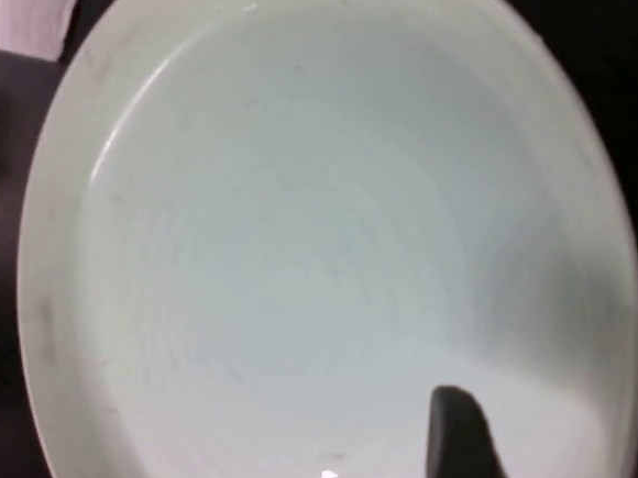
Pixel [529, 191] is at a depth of 5.8 in.
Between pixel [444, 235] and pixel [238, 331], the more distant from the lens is pixel [238, 331].
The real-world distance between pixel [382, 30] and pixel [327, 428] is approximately 4.1 in.
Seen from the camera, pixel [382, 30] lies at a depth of 6.6 in.
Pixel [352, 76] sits 6.8 in from the camera.
